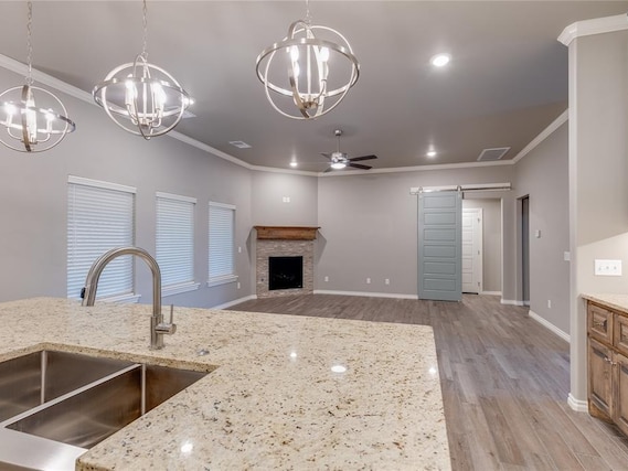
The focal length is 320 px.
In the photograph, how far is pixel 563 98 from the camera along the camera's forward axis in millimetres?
3566

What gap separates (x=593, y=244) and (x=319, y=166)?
5.14 m

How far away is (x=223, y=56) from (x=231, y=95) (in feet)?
2.49

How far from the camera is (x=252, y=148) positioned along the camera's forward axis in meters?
5.63

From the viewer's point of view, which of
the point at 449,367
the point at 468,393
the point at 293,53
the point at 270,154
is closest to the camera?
the point at 293,53

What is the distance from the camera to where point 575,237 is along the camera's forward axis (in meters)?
2.45

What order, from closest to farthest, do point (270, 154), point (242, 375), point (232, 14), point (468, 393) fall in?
point (242, 375) < point (232, 14) < point (468, 393) < point (270, 154)

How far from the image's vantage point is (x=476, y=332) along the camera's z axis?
4.50 metres

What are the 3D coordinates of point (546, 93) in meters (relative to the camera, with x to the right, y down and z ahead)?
(2.55, -1.56, 3.44)

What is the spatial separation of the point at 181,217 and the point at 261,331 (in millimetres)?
4092

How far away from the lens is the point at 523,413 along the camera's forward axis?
8.04 feet

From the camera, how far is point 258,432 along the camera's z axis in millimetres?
659

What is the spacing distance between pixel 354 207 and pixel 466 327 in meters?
3.55

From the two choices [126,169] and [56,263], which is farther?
[126,169]

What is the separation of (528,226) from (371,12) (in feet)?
18.2

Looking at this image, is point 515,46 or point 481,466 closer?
point 481,466

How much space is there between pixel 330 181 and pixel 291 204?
1089mm

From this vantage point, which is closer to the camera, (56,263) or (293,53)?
(293,53)

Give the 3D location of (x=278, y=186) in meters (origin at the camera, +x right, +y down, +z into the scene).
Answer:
(-0.80, -1.10, 7.22)

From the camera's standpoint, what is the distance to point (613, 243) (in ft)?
7.75

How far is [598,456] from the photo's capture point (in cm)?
196

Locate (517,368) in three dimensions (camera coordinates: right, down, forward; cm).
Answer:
(210, 138, 326)

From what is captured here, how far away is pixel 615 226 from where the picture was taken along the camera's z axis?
2360 mm
